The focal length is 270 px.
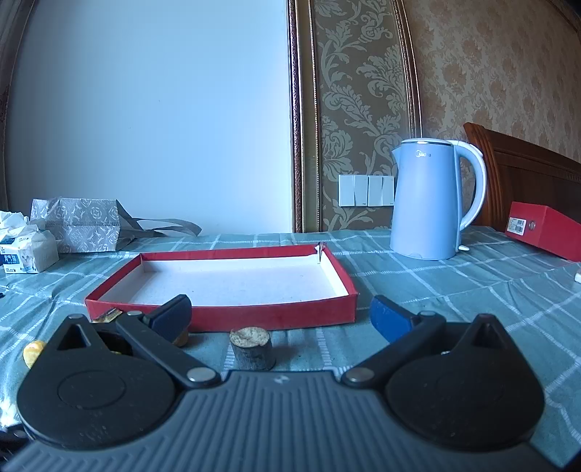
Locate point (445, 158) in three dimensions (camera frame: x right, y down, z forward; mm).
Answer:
(306, -136, 424)

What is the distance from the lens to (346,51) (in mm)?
656

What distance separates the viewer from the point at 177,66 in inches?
27.78

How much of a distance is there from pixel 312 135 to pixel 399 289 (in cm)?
49.2

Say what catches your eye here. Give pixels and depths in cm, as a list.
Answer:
- red tray [225,315]: 25.7 cm

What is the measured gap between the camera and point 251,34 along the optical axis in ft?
2.219

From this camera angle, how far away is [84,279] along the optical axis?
1.244ft

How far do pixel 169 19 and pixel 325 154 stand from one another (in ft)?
2.382

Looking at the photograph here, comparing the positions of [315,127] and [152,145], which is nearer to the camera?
[315,127]

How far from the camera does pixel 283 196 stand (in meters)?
0.797

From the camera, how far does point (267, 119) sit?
29.39 inches

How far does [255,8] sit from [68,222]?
82.0cm

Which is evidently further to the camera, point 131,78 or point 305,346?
point 131,78

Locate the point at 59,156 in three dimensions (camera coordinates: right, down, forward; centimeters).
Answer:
(-83.6, -28.1, 73.7)

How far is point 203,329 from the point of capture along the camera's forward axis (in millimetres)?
261

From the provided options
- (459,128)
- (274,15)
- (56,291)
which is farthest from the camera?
(459,128)

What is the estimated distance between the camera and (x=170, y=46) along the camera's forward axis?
0.686 m

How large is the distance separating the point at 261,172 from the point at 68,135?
753mm
